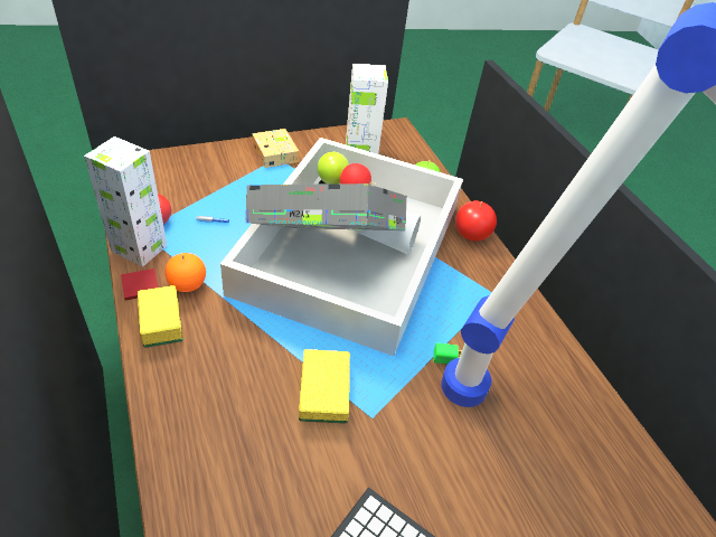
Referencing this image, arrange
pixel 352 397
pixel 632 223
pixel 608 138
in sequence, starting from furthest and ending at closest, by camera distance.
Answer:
pixel 632 223 > pixel 352 397 > pixel 608 138

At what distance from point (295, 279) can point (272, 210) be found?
0.463 feet

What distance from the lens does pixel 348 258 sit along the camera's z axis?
1.077m

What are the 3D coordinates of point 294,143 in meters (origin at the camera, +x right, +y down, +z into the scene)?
(-0.140, -0.275, 1.321)

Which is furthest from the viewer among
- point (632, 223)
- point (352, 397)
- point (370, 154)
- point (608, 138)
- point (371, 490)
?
point (370, 154)

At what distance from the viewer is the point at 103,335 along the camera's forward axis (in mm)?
1776

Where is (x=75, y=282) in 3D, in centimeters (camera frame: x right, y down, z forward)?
(-90.1, 4.5, 190.8)

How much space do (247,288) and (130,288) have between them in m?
0.198

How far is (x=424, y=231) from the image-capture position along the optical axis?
1.149 meters

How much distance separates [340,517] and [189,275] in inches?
17.23

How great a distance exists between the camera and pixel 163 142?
1369mm

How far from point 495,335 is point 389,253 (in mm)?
371

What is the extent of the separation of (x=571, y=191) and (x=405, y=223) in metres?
0.446

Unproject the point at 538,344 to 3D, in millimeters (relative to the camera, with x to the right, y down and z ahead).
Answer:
(297, 124, 983)

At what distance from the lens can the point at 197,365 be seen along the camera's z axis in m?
0.895

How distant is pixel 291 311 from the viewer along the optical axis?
37.63 inches

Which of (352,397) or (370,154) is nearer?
(352,397)

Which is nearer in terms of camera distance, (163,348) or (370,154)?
(163,348)

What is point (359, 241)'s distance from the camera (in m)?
1.113

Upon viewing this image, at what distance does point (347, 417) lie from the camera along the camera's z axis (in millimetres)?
837

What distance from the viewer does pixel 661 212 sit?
2451 millimetres

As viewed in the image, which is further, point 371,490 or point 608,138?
point 371,490

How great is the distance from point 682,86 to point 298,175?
739 millimetres
